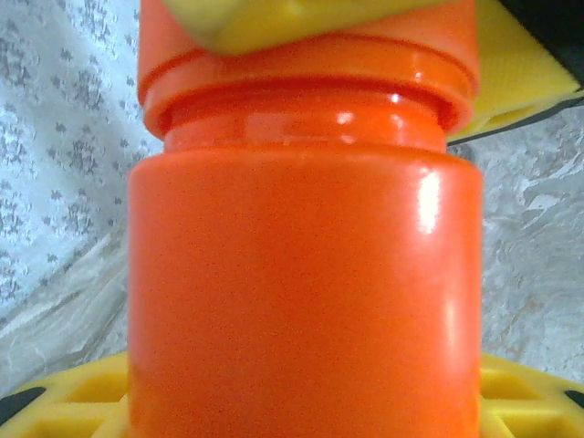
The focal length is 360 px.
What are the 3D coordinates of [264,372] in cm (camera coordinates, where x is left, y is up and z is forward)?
(0.4, -2.0, 4.7)

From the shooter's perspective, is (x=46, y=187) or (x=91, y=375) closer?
(x=91, y=375)

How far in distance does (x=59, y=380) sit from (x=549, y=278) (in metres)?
0.390

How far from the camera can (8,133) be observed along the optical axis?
406 mm

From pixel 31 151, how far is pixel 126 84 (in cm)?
15.4

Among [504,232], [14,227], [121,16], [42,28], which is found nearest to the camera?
[504,232]

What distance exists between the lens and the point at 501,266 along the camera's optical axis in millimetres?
352

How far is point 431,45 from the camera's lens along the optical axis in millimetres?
48

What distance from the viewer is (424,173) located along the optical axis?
47mm

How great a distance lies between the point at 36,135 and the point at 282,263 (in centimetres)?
50.7

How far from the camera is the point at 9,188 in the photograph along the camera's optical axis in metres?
0.420

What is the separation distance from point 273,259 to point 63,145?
0.516 meters

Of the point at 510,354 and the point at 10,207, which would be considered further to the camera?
the point at 10,207

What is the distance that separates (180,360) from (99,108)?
0.527 meters

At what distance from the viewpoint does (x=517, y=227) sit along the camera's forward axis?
37.9cm

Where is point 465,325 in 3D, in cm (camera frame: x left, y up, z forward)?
(-2.4, -1.5, 5.1)

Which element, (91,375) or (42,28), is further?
(42,28)

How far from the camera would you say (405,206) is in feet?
0.152

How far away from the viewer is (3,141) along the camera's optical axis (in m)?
0.404

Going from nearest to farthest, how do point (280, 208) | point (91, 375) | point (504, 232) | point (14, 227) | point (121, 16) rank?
point (280, 208) → point (91, 375) → point (504, 232) → point (14, 227) → point (121, 16)

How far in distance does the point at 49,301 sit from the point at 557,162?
0.651 meters

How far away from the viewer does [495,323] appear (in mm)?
316

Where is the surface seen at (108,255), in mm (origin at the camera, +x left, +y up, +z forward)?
(255, -49, 482)
